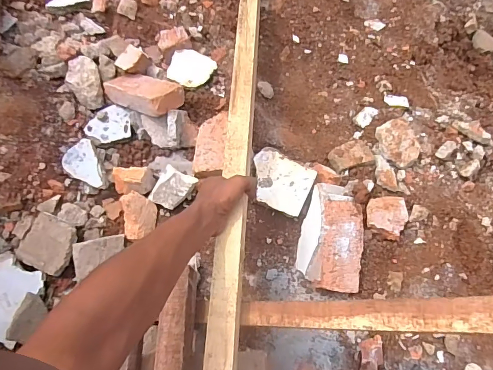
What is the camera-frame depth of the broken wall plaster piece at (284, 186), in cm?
78.2
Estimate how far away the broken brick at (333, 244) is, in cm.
75.5
